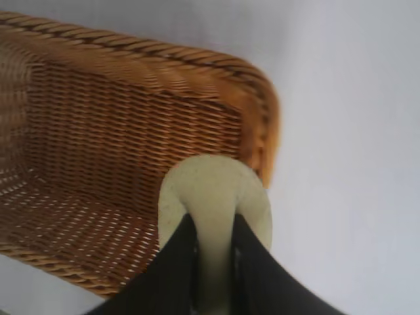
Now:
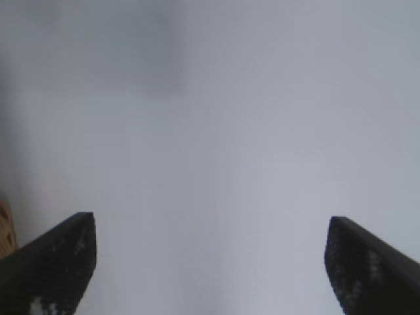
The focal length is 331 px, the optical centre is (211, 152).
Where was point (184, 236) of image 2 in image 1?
[408, 210]
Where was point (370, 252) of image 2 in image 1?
on the gripper
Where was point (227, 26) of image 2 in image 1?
out of view
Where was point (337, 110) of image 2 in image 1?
out of view
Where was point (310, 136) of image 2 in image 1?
out of view
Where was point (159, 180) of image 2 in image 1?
[410, 139]
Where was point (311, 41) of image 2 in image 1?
out of view
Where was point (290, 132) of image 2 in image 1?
out of view
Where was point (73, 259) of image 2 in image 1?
on the gripper
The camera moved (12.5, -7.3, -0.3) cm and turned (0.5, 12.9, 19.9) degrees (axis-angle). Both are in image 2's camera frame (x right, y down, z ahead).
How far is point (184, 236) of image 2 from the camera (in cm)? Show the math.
In image 1: (408, 210)
Lens distortion: small
Without the rotation = (408, 210) rotated by (-0.5, -12.9, -19.9) degrees = (326, 155)
Disparity in x = 326 - 184 = 142 px
Pixels from centre = 326 - 211 = 115 px
Depth = (focal length * move right - pixels from centre * move ahead) / disparity = (331 * 12.5 - 115 * (-0.3)) / 142 = (4137.5 - (-34.5)) / 142 = 4172 / 142 = 29.4 cm
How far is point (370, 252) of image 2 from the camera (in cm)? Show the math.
In image 1: it moves with the camera, so can't triangulate
Depth by eye: about 9.3 cm
